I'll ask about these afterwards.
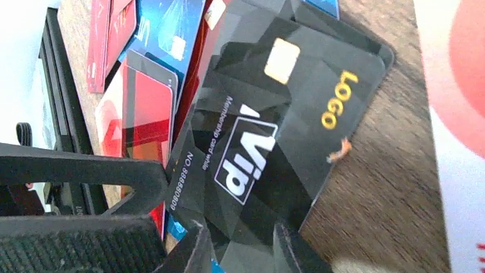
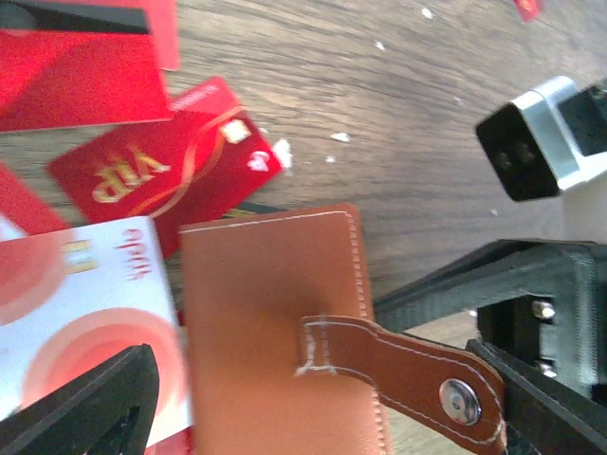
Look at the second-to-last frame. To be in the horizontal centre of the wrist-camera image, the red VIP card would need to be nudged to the right.
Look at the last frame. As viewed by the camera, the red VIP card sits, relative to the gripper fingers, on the left.
